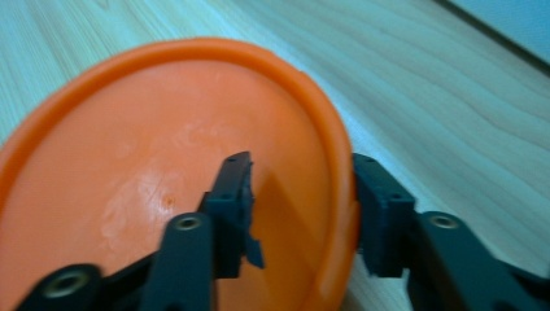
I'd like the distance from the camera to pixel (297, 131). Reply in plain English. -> Roughly 11.3cm from the viewpoint.
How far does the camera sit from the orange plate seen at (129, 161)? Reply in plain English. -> Depth: 12.4cm.
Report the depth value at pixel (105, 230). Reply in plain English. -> That's 10.7cm.
